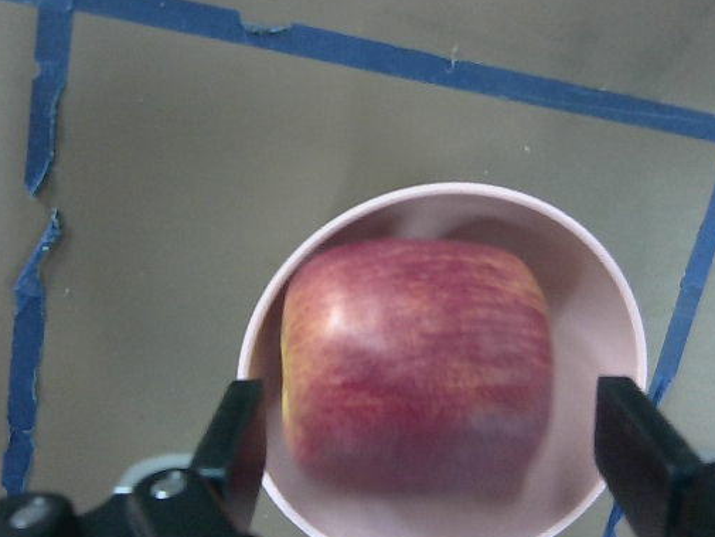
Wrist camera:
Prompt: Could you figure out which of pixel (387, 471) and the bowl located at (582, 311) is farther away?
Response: The bowl located at (582, 311).

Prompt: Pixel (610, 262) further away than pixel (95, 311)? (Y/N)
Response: N.

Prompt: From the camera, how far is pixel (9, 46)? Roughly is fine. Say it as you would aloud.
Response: Twenty centimetres.

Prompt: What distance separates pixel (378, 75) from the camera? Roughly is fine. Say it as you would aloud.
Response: Twenty-two centimetres.

